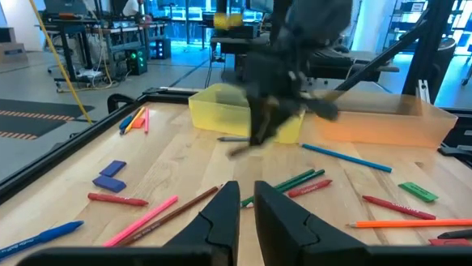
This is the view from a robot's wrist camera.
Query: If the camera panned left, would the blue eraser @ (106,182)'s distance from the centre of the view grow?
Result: no
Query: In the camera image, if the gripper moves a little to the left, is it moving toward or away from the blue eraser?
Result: toward
